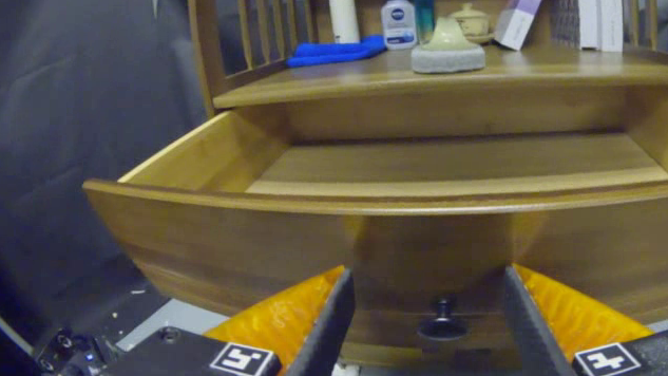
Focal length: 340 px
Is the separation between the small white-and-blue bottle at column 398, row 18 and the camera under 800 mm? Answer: Yes
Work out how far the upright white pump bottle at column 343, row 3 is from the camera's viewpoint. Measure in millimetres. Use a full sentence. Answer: In this image, the depth of the upright white pump bottle at column 343, row 3 is roughly 499 mm.
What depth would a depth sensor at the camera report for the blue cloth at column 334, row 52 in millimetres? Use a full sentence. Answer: The distance from the camera to the blue cloth at column 334, row 52 is 490 mm.
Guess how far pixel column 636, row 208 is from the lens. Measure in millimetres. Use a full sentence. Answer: The depth of pixel column 636, row 208 is 94 mm.
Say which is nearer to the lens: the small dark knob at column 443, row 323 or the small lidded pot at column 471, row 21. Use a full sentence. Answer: In this photo, of the small dark knob at column 443, row 323 and the small lidded pot at column 471, row 21, the one closer to the camera is the small dark knob.
